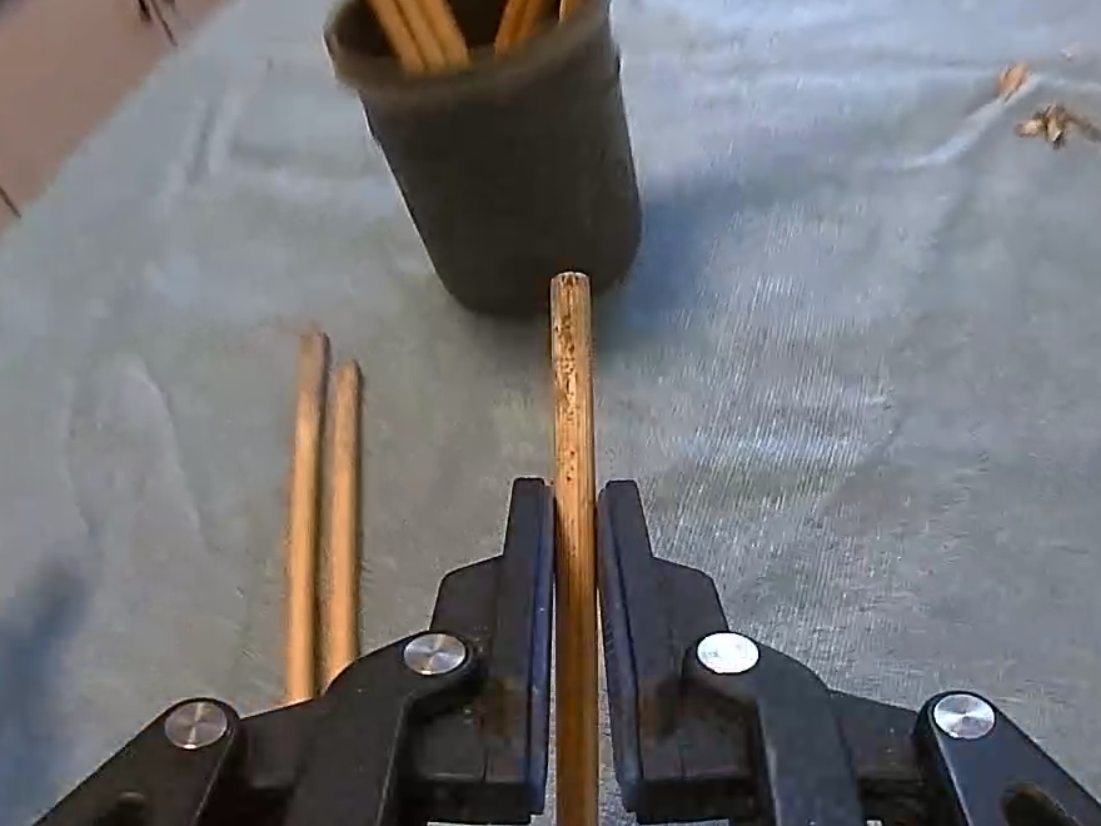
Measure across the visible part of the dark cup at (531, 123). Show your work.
Actual size ≈ 7.0 cm
Edges: (378, 144), (625, 111)
Size in the image = √((625 − 378)² + (144 − 111)²) = 249 px
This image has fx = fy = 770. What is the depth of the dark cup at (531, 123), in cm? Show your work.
Depth = focal length × actual size / size in the image = 770 × 7.0 / 249 = 21.6 cm
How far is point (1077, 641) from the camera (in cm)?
14.6
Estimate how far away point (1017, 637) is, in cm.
15.2
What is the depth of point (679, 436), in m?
0.212
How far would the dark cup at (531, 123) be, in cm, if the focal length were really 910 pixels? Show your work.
Depth = focal length × actual size / size in the image = 910 × 7.0 / 249 = 25.6 cm
